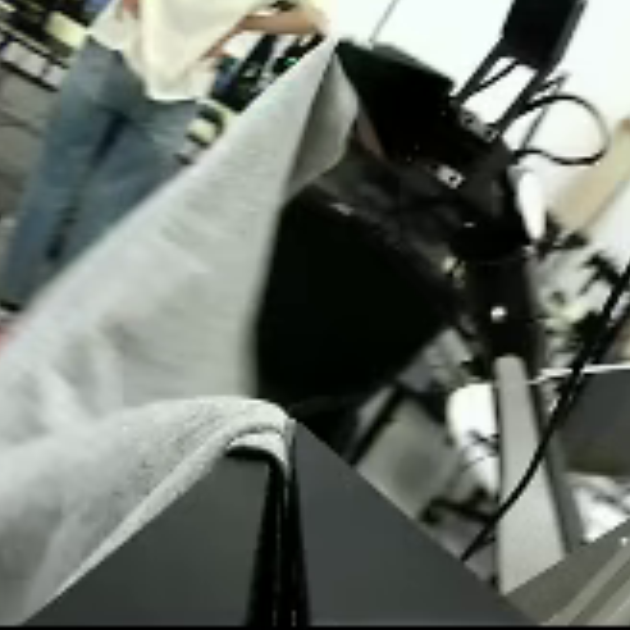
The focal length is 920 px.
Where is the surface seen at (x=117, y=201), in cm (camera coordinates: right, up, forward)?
(-53.2, 30.6, 246.6)

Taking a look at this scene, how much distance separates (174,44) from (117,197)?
44.8 cm

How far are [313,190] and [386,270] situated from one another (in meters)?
0.20

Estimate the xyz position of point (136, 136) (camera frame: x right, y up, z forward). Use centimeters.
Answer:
(-46.7, 46.8, 239.9)

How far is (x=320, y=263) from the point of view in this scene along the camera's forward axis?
5.767 feet

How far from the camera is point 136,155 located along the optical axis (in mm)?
2416

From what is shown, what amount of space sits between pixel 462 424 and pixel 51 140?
135.3 centimetres

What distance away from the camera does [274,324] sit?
1.85 m

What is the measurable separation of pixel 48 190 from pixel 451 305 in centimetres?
129.3

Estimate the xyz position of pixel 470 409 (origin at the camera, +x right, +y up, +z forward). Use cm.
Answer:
(31.9, -19.4, 190.8)

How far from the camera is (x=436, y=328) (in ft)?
5.67

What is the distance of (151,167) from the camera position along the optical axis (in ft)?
7.99

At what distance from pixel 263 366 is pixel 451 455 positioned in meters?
1.75

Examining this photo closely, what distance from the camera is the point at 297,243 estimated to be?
1759mm

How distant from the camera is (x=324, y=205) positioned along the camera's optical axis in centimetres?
169.7

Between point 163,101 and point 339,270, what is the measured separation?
2.853 feet

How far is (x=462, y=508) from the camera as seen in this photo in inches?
122.09

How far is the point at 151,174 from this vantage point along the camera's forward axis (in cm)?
244.9
